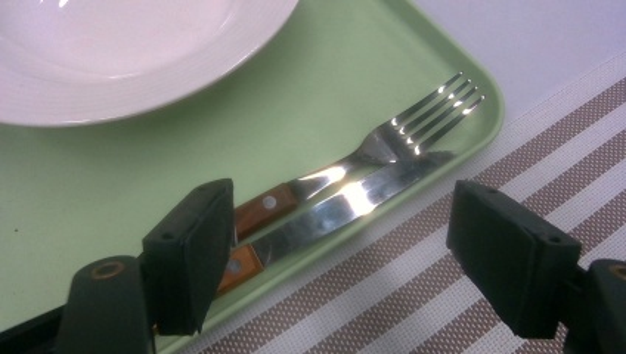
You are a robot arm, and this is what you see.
Seen from the camera, the fork at <369, 157> lies at a depth of 0.163 metres.
As the crow flies, the fork at <369, 157> to the knife at <347, 205> is 0.030 metres.
The image puts the knife at <347, 205> at a depth of 0.150 metres.
